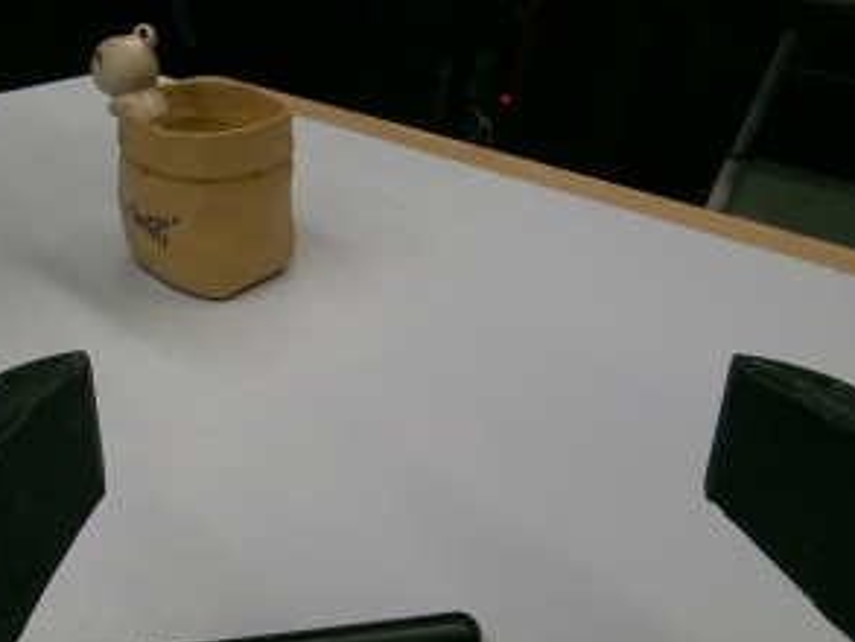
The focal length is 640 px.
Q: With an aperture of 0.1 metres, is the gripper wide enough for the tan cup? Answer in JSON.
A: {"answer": true}
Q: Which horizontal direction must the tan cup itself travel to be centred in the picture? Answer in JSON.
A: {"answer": "right"}
